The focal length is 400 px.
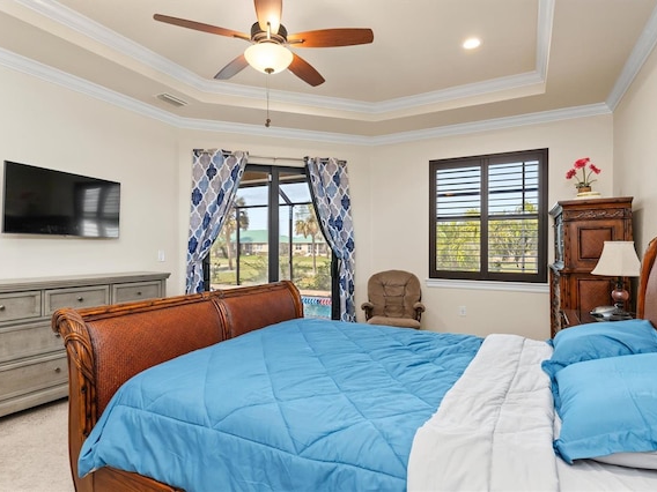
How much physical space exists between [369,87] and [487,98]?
1.22 meters

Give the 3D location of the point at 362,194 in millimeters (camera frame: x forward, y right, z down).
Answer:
(5320, 460, -690)

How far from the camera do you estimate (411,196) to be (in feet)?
16.8

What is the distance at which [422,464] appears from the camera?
1.07 metres

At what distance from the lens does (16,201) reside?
313cm

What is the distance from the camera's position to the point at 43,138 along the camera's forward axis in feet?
11.2

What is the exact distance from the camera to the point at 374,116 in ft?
15.2

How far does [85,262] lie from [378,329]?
9.37 feet

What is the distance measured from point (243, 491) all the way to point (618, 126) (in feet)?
14.8

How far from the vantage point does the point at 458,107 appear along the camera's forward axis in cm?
420

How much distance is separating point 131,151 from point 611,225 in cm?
451

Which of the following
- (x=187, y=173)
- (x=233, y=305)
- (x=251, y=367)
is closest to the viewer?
(x=251, y=367)

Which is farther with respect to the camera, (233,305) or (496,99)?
(496,99)

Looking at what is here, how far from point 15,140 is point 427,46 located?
136 inches

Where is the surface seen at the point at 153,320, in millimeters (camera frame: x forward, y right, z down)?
(2050, -897, 382)

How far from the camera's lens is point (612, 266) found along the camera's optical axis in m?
2.62

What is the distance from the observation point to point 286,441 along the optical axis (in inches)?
50.6

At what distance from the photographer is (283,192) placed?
517 cm

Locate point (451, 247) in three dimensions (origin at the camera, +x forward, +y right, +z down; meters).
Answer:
(4.92, 1.54, 0.02)

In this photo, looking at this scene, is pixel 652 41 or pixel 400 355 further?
pixel 652 41

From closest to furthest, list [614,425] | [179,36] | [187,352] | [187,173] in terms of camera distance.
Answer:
[614,425] → [187,352] → [179,36] → [187,173]

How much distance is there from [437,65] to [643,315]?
265 centimetres

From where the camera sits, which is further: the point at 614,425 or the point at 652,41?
the point at 652,41
